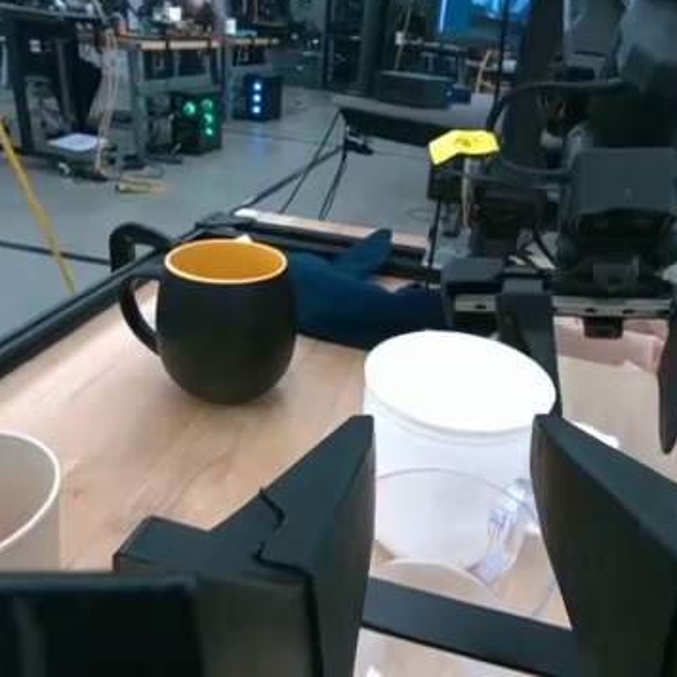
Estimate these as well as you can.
If the gripper's shell got scuffed by the dark mug, which side, left or right in the camera's view, would the scuff least likely be on?
right
Would rotating the camera to the left push the dark mug further from the centre of view?
no
